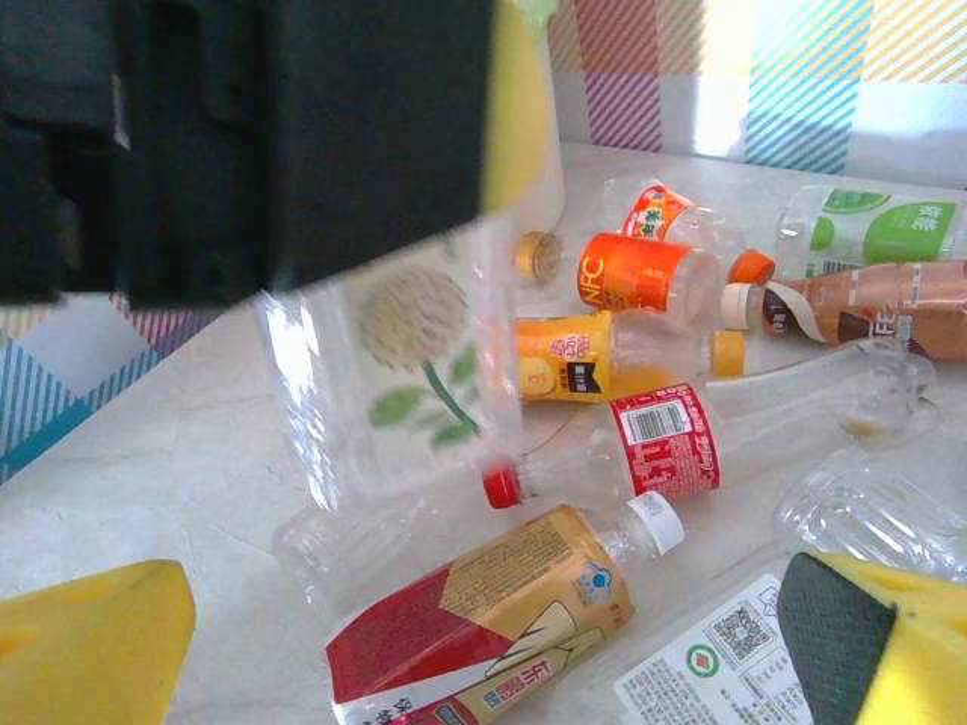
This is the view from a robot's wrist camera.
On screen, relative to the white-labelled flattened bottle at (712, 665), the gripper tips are higher.
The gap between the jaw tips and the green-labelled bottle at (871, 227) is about 40.7 cm.
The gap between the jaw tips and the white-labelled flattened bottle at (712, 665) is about 19.4 cm.
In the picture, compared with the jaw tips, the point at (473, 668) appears lower.
